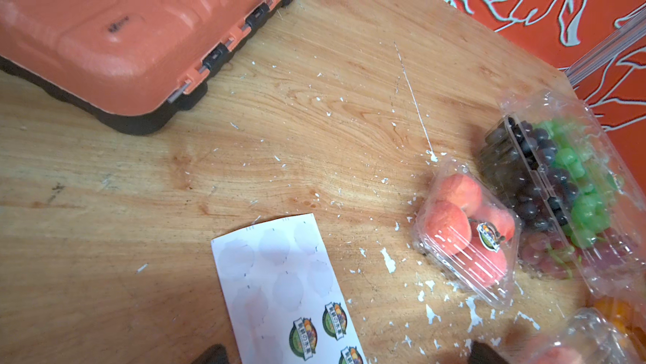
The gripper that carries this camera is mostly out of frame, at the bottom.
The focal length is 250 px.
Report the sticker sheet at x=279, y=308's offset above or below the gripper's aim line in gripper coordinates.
3.4 centimeters down.

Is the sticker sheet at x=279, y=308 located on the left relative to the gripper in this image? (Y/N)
Y.

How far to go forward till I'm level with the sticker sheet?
5.6 centimeters.

